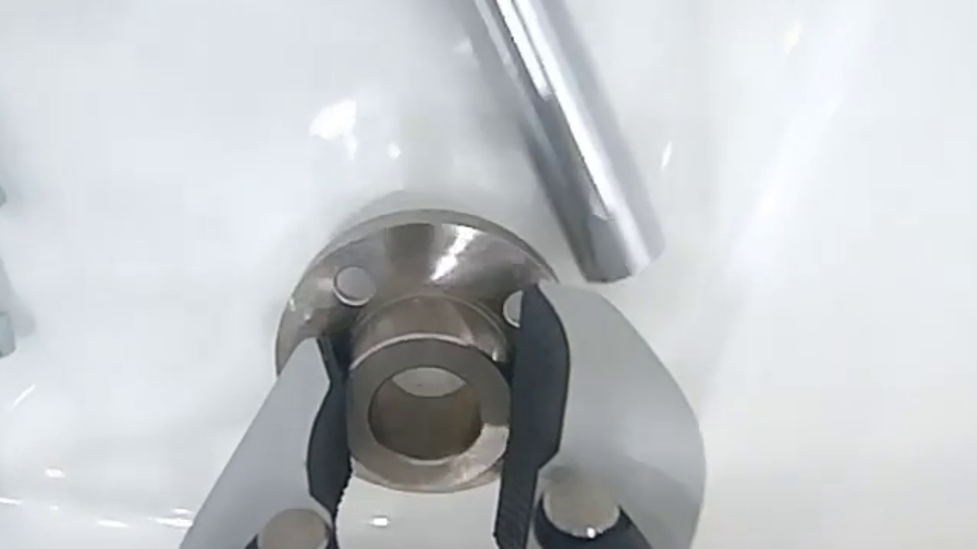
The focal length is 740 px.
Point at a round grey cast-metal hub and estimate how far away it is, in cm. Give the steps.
Position in the image: (421, 287)
Edge pixels: (367, 477), (439, 212)
Apparent size = sqrt((439 - 367)^2 + (477 - 212)^2) = 275 px
Physical size: about 4.8 cm
Distance = focal length * physical size / apparent size = 740 * 4.8 / 275 = 12.9 cm
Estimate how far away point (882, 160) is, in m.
0.139
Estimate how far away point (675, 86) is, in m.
0.133
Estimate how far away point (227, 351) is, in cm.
15.4
